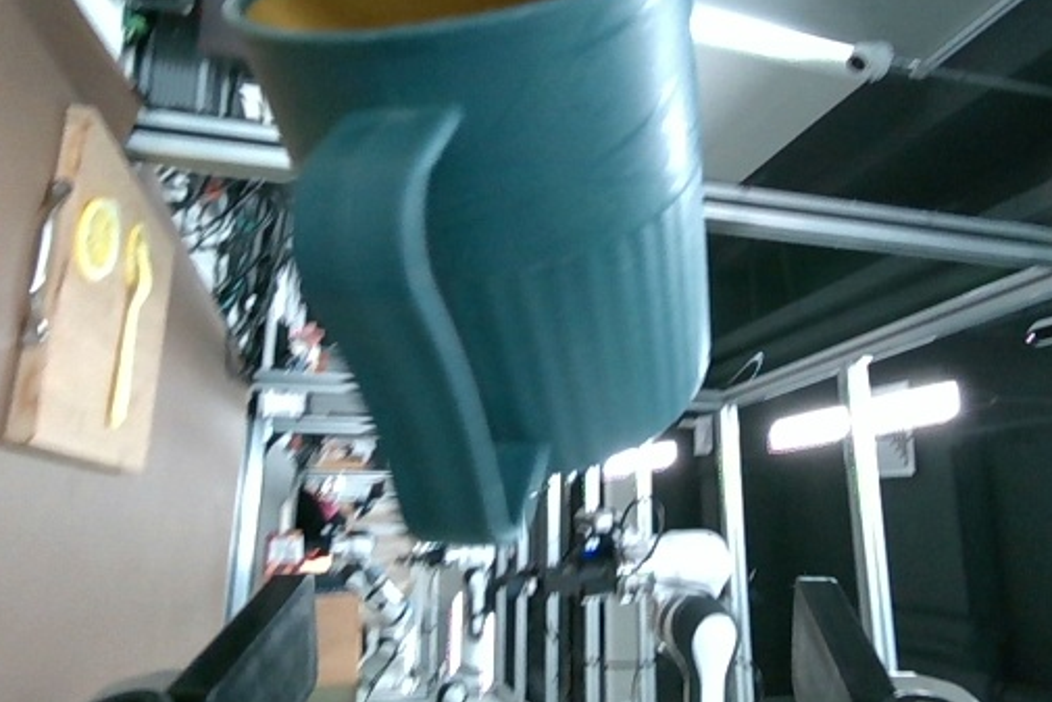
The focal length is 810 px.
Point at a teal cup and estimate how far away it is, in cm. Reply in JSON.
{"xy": [482, 86], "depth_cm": 12.3}
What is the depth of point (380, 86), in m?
0.124
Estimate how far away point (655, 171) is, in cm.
14.2
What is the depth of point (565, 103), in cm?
12.8
